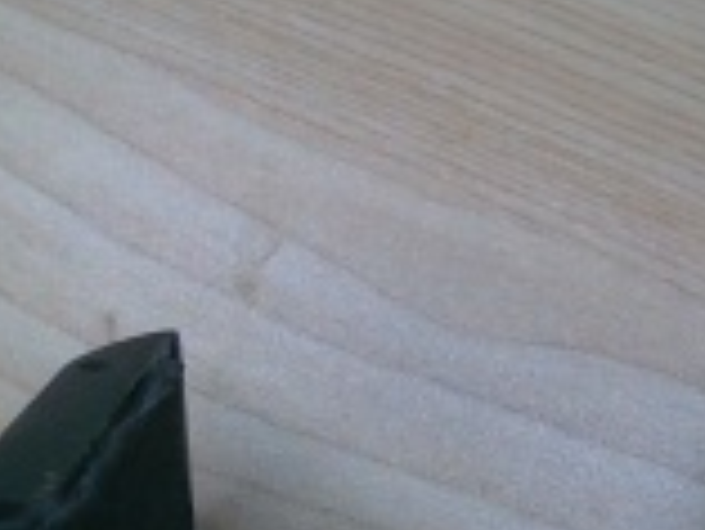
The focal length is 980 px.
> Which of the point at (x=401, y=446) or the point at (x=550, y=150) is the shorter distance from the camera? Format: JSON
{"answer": "point at (x=401, y=446)"}
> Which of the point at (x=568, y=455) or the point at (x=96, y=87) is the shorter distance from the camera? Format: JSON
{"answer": "point at (x=568, y=455)"}
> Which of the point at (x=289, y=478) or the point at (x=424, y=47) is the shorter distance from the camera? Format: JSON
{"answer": "point at (x=289, y=478)"}
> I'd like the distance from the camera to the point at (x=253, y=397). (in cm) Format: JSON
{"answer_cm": 11.8}
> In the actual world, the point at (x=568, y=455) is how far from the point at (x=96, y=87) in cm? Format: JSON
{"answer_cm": 8.5}
